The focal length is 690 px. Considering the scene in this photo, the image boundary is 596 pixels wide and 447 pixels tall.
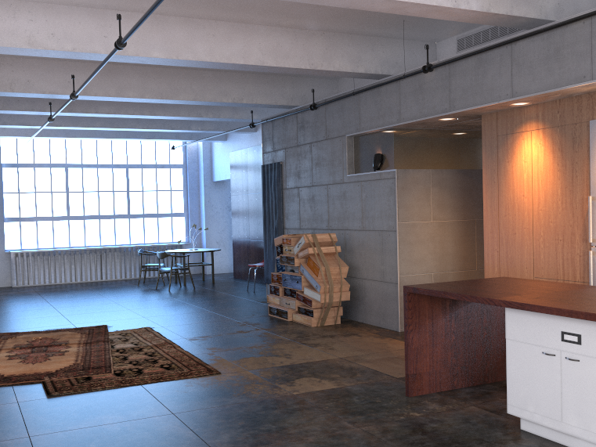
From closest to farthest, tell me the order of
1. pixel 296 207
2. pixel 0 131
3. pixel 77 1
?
pixel 77 1, pixel 296 207, pixel 0 131

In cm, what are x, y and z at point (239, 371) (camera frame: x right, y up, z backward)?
(-60, -152, -711)

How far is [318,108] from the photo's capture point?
35.9ft

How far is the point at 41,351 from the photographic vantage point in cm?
841

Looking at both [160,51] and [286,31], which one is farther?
[286,31]

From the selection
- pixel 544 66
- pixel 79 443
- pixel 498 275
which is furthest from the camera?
pixel 498 275

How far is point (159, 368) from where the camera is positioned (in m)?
7.29

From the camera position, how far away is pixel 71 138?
1607cm

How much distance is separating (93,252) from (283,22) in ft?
35.2

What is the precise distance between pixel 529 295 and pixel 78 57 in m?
5.69

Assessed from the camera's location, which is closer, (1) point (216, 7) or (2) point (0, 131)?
(1) point (216, 7)

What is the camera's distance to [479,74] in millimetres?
7576

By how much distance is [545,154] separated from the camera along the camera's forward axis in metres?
7.40

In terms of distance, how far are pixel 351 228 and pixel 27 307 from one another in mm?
6538

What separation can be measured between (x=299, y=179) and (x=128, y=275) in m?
7.97

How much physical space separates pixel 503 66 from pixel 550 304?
348 cm

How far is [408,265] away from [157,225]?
1080cm

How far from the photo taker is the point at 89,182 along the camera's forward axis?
17843 mm

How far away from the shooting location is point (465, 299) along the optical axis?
5235 millimetres

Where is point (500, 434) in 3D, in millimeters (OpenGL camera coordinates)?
(1437, -1502, -4888)

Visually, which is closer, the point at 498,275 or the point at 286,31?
the point at 498,275

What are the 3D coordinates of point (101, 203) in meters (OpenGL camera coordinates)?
(-5.08, 0.50, -17.98)

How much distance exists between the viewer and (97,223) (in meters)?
17.9
